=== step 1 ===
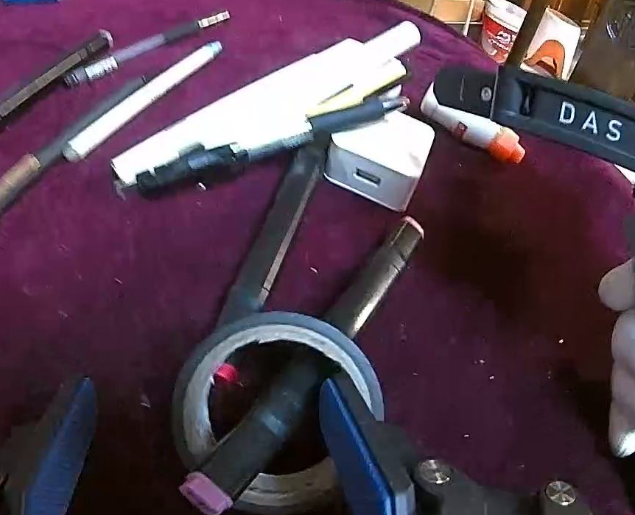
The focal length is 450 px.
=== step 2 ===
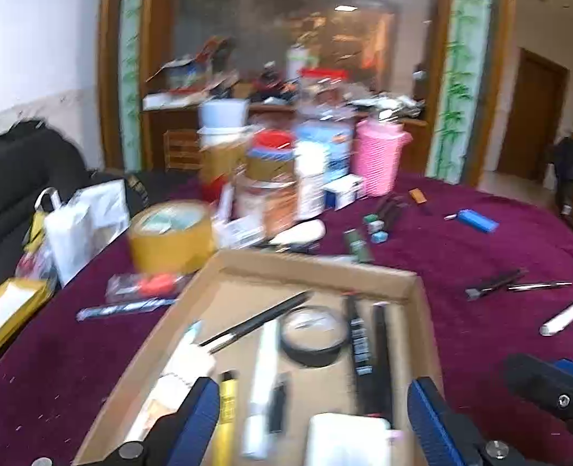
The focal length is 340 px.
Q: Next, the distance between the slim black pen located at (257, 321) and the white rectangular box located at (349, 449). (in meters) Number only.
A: 0.150
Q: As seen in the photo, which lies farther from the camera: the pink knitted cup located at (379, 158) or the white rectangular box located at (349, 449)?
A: pink knitted cup
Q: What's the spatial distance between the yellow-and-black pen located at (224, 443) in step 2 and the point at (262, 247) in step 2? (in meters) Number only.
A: 0.249
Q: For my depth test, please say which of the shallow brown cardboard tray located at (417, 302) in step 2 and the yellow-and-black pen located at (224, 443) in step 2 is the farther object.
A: shallow brown cardboard tray
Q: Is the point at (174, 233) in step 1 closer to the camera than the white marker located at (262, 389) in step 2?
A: yes
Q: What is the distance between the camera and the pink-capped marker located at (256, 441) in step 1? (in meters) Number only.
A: 0.114
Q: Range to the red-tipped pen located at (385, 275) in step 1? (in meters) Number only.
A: 0.181
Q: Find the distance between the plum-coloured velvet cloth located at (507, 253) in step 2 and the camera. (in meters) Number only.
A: 0.468
